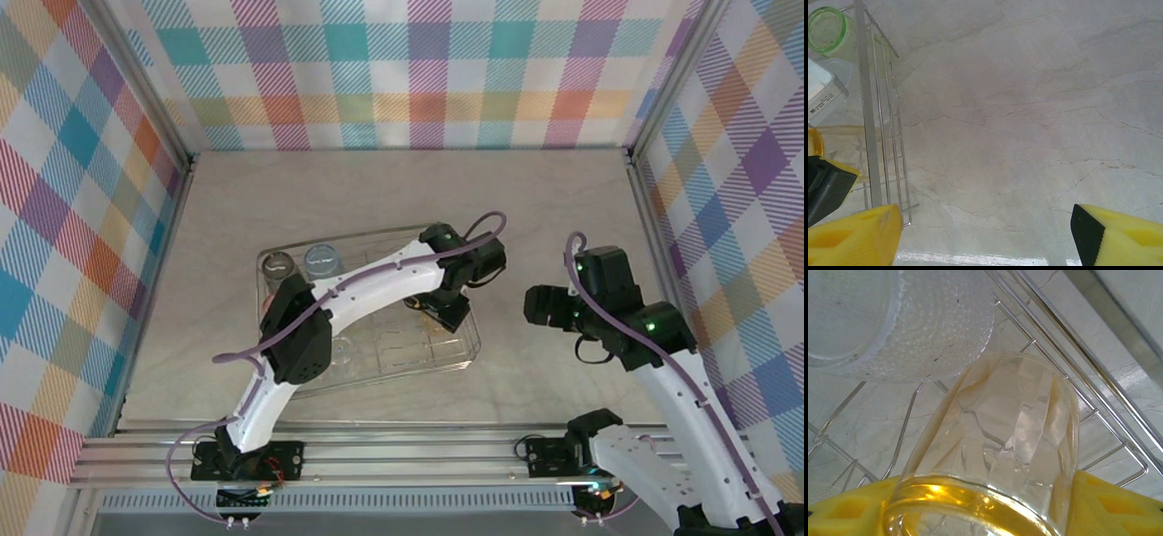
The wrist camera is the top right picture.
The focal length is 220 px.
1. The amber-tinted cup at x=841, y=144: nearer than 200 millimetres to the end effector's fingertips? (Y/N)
N
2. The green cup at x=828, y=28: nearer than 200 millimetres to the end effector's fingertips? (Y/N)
N
